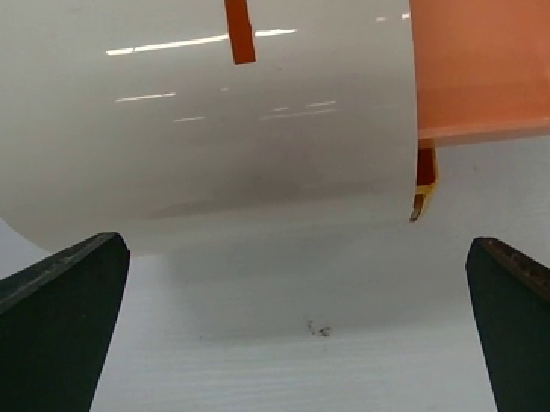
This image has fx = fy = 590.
The estimated depth of the cream cabinet at <175, 35> from the camera is 7.4 in.
The direct distance between the cream cabinet at <175, 35> and the spot at pixel <121, 341> works out to 11.3 in.
Looking at the orange drawer at <505, 5> and the spot at pixel <334, 335>, the camera sits closer to the orange drawer at <505, 5>.
The spot at pixel <268, 191> has a depth from the camera of 8.7 in.
